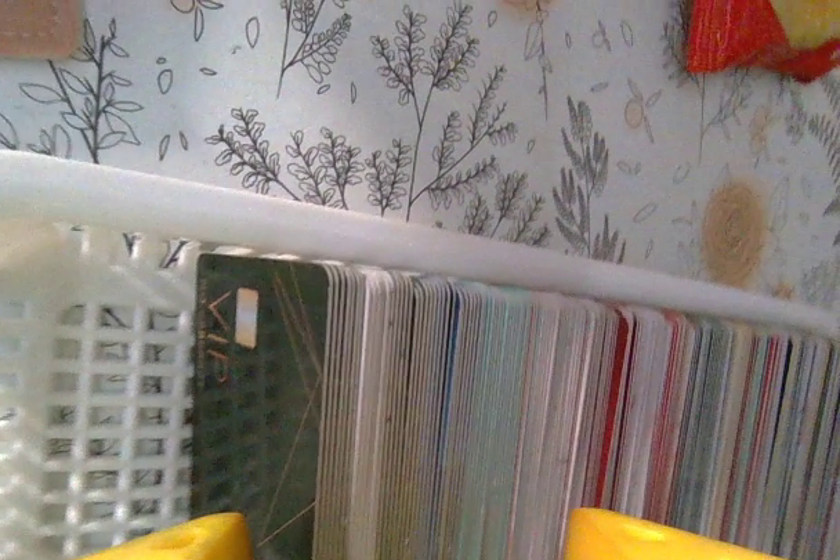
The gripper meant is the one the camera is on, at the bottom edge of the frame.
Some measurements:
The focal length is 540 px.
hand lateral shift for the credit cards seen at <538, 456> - right 0.027 meters
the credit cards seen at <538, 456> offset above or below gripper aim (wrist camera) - up 0.003 meters
